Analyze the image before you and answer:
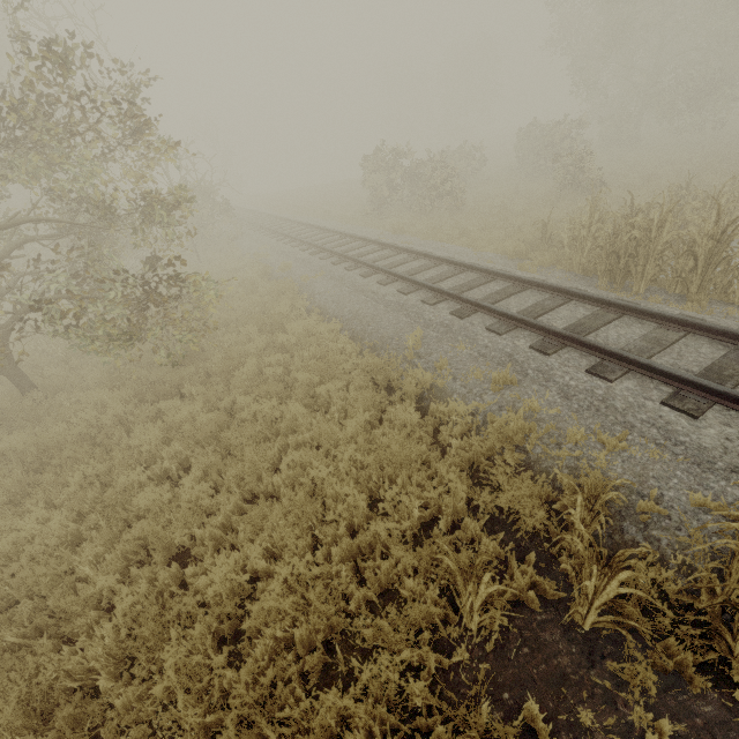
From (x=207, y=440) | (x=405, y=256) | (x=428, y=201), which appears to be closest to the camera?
(x=207, y=440)

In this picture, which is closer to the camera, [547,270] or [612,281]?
[612,281]

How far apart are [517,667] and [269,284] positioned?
1232 centimetres

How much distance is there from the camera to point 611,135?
1027 inches

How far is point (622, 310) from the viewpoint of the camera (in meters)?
6.76

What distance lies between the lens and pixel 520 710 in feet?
10.3

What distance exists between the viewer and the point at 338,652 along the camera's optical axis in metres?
3.51

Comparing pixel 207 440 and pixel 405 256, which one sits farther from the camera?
pixel 405 256

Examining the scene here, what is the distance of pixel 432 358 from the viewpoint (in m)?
6.95

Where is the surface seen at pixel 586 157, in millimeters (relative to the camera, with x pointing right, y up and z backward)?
(9325, 9126, -15914)

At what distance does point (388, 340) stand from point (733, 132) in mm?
30688

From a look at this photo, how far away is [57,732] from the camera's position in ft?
10.8

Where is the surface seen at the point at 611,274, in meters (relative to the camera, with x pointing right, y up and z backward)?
(5.24, 2.06, -8.01)

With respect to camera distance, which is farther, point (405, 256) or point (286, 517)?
point (405, 256)

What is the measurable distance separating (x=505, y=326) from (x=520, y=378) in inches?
57.0

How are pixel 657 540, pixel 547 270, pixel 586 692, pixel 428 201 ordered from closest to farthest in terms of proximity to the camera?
pixel 586 692 → pixel 657 540 → pixel 547 270 → pixel 428 201

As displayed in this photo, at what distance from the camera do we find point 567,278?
888cm

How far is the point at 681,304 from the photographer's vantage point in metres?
7.06

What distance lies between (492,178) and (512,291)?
1929 centimetres

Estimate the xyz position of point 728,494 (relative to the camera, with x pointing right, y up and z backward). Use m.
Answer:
(3.70, -1.29, -3.81)

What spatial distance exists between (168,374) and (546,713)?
8103 mm
